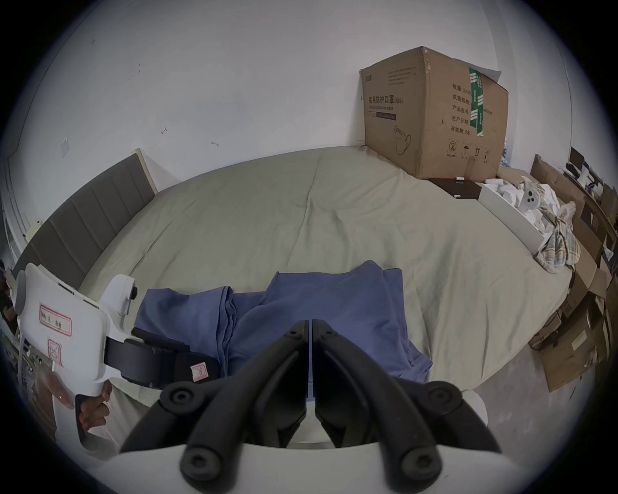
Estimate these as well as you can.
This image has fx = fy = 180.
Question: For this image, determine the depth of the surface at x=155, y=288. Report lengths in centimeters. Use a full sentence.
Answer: Seen from the camera, the surface at x=155, y=288 lies at a depth of 30.9 centimeters.

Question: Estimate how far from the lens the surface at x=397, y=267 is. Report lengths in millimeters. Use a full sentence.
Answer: The camera is separated from the surface at x=397, y=267 by 287 millimeters.

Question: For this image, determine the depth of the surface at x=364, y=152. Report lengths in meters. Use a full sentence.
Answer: Along the camera's viewing axis, the surface at x=364, y=152 is 0.858 meters out.

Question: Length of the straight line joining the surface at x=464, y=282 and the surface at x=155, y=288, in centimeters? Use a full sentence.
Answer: Measured point to point, the surface at x=464, y=282 and the surface at x=155, y=288 are 61.7 centimeters apart.

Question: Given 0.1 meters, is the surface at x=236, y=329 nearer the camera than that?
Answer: no

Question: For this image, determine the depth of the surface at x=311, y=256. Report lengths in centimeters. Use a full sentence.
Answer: The surface at x=311, y=256 lies at roughly 33.1 centimeters from the camera.

